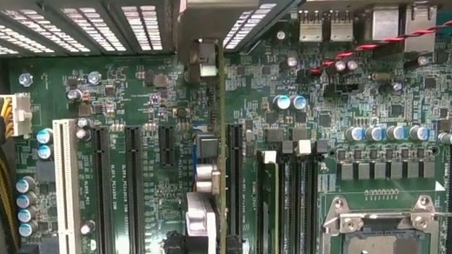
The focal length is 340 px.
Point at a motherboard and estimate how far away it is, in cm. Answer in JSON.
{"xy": [339, 153], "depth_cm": 21.6}
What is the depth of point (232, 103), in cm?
21.4
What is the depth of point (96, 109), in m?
0.212
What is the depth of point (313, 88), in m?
0.213
